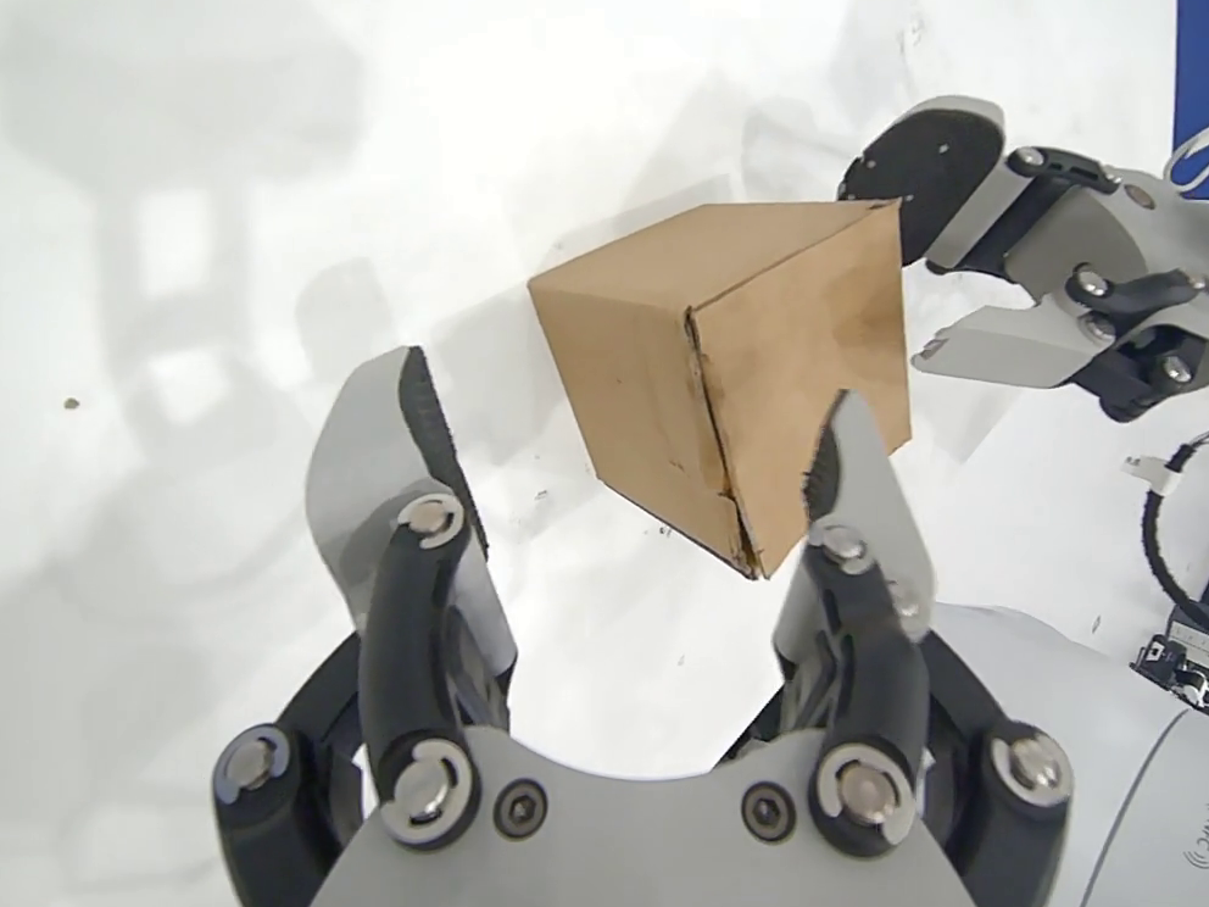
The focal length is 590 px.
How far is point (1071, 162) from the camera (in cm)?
17.8
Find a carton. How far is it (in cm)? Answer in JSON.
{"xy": [724, 352], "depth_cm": 13.8}
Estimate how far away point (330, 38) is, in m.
0.141
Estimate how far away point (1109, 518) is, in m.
3.433
